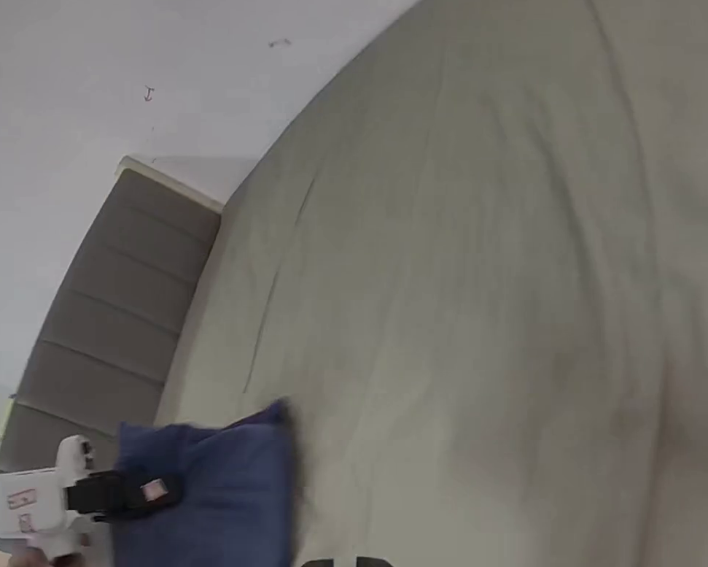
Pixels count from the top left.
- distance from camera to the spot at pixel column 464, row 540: 19.7 centimetres
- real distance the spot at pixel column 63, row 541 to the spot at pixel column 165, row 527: 12.0 centimetres
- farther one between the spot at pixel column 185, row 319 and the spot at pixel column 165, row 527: the spot at pixel column 185, row 319
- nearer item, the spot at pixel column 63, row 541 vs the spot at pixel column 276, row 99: the spot at pixel column 63, row 541
